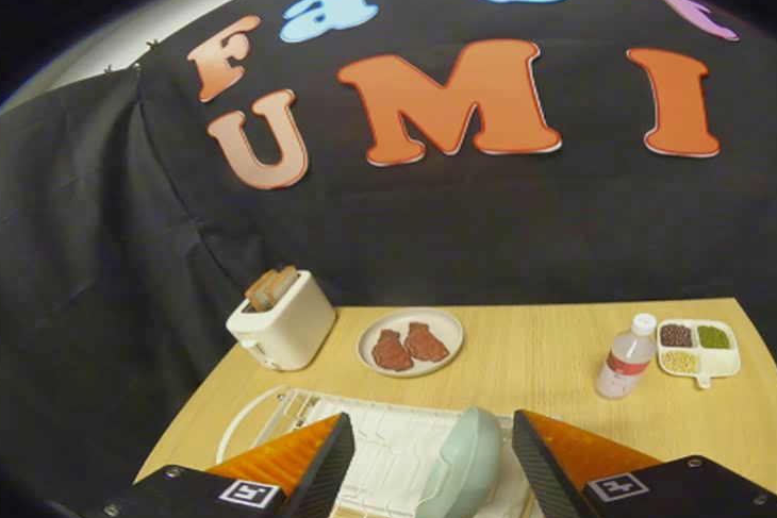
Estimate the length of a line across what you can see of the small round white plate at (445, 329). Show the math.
True span: about 20.1 cm
Opposite edges: (358, 343), (462, 343)
Span in the image = 462 - 358 = 104 px
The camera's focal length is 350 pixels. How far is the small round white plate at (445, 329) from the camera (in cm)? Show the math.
Depth = focal length * true span / span in the image = 350 * 20.1 / 104 = 67.6 cm
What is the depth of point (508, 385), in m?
0.527
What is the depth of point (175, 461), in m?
0.479
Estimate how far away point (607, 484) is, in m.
0.073
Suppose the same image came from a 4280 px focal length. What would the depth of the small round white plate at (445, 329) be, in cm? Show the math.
Depth = focal length * true span / span in the image = 4280 * 20.1 / 104 = 827.2 cm
